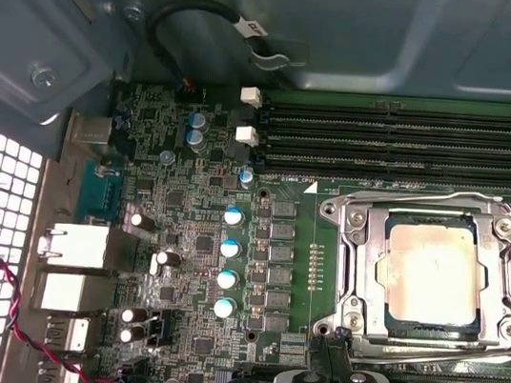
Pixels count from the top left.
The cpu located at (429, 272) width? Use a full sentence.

The cpu located at (429, 272) is roughly 46 mm across.

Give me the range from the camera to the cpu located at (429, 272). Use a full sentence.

The range from the camera to the cpu located at (429, 272) is 170 mm.

